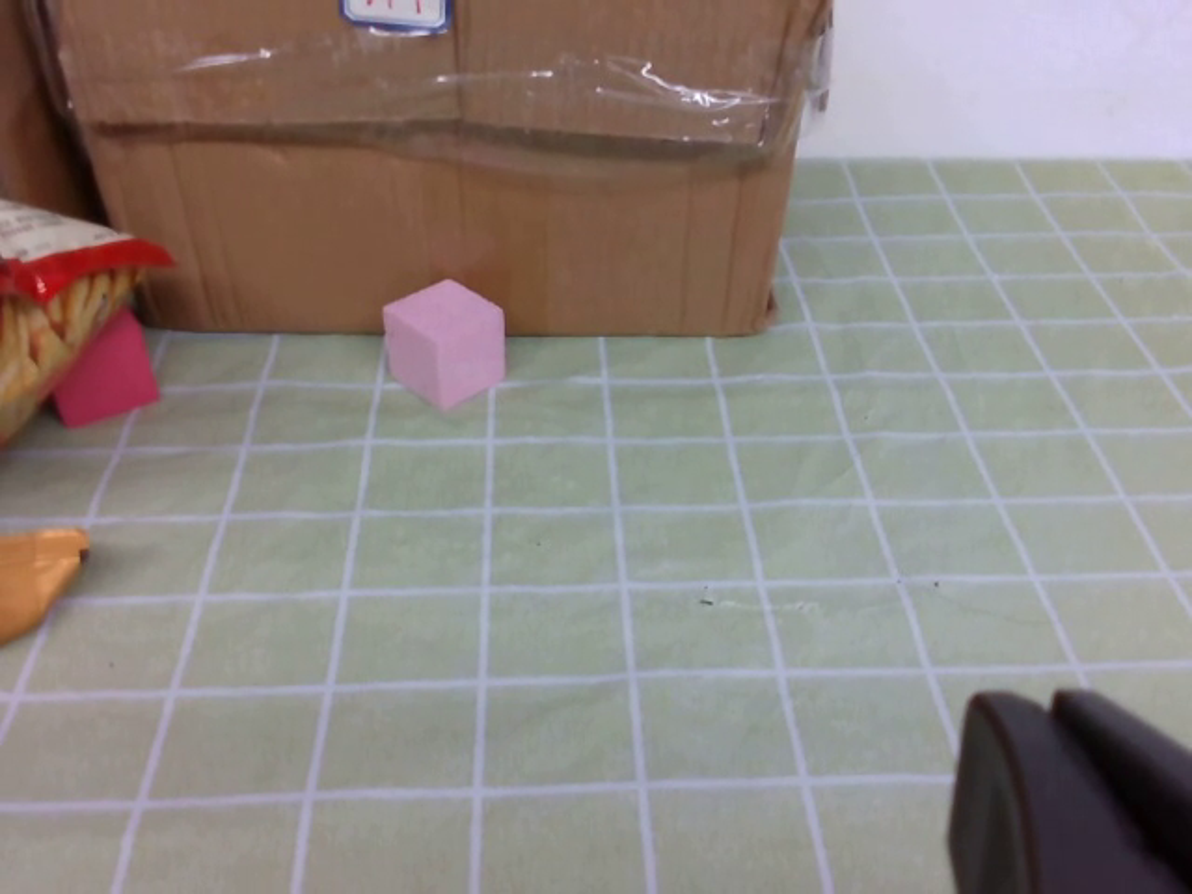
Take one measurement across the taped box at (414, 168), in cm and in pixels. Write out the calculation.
Physical size ~ 27.9 cm
Opposite edges: (92, 168), (792, 168)
Size in pixels = 792 - 92 = 700 px
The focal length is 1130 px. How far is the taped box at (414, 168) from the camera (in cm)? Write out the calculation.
Depth = focal length * physical size / size in pixels = 1130 * 27.9 / 700 = 45.0 cm
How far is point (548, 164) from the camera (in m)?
0.45
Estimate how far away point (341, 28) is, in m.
0.41
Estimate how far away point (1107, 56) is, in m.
0.62
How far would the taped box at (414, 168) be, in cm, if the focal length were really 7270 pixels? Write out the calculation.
Depth = focal length * physical size / size in pixels = 7270 * 27.9 / 700 = 289.8 cm
